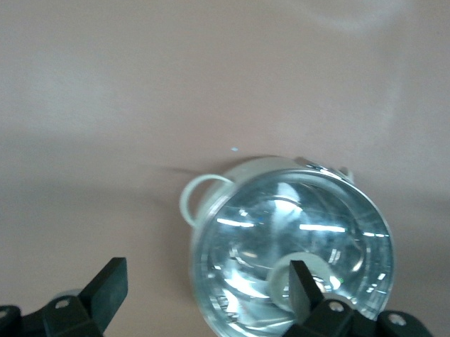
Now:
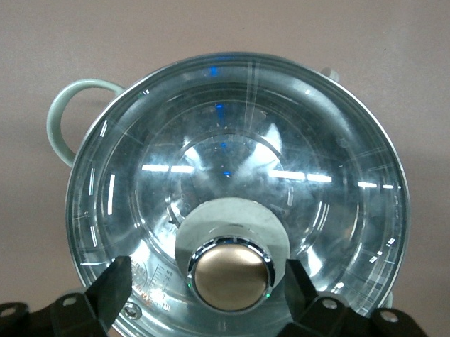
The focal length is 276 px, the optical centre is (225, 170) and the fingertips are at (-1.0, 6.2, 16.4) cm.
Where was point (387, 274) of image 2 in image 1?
[379, 301]
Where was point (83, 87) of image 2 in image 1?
[204, 179]
